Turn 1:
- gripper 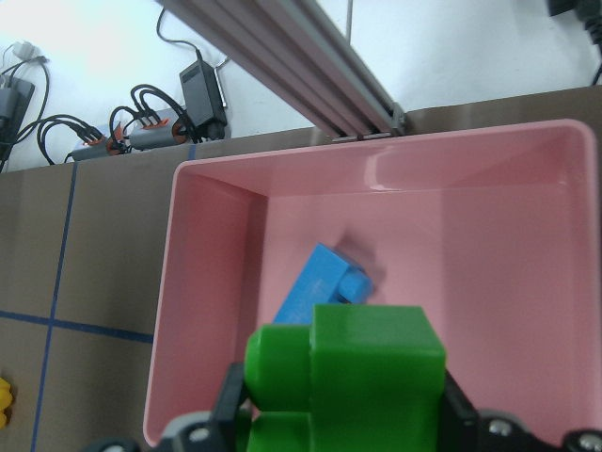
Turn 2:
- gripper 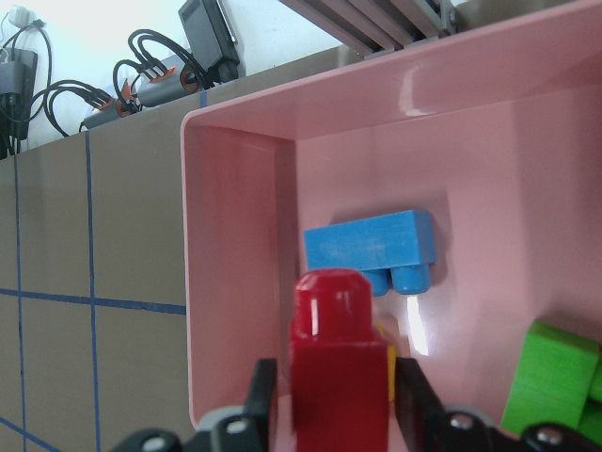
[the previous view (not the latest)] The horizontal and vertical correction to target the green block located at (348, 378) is 0.000m right and 0.023m up.
